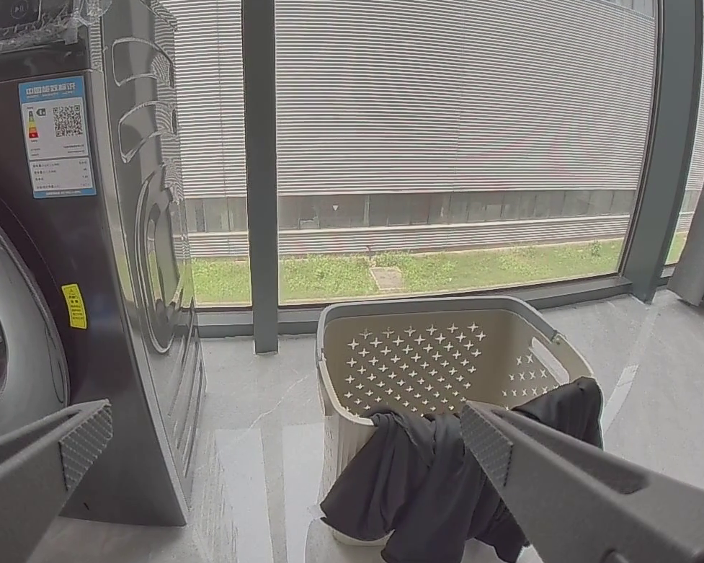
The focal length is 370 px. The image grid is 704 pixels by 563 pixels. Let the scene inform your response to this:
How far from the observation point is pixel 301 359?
1026 mm

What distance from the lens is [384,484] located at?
414 millimetres

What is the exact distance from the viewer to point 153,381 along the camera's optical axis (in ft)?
1.397

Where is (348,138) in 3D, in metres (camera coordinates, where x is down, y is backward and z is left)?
(-0.378, -0.952, 0.002)

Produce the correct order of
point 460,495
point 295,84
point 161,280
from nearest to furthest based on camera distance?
point 460,495 → point 161,280 → point 295,84

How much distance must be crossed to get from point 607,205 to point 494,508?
1.269 metres

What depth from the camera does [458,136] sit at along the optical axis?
102.6 centimetres

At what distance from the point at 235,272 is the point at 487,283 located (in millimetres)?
843

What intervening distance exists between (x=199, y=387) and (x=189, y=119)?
65.1cm

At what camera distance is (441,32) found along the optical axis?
0.871 m

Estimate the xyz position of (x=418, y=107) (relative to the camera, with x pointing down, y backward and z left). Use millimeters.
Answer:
(-465, -956, -194)

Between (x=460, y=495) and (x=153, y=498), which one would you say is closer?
(x=460, y=495)

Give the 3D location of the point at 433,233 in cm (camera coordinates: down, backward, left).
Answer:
(-14.3, -115.5, -25.2)

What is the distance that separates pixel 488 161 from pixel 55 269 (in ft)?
3.661

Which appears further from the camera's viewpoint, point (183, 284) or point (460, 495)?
point (183, 284)

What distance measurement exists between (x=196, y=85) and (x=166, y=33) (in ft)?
1.110

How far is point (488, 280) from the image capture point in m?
1.297

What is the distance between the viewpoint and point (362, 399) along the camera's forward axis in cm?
72.1

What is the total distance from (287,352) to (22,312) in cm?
79.7

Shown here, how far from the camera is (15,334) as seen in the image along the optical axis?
289mm

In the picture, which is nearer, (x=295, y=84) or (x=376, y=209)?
(x=295, y=84)

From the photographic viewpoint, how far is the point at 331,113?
910 millimetres

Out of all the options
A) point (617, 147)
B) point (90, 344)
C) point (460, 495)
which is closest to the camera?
point (90, 344)
